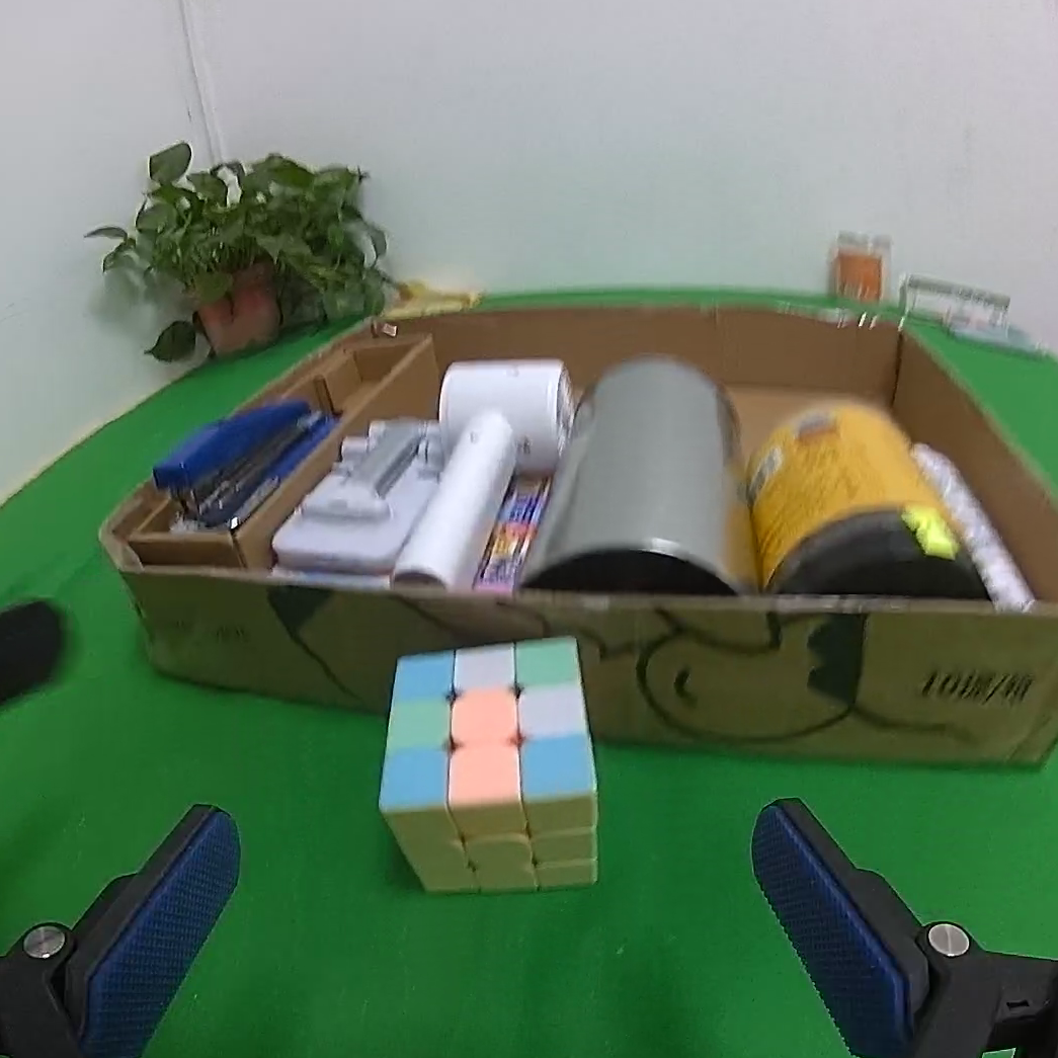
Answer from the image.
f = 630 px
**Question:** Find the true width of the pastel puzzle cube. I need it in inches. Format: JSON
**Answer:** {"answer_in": 2.3}

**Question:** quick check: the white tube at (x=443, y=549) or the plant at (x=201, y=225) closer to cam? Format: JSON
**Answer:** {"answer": "white tube"}

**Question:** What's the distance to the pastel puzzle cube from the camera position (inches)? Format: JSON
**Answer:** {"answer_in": 6.2}

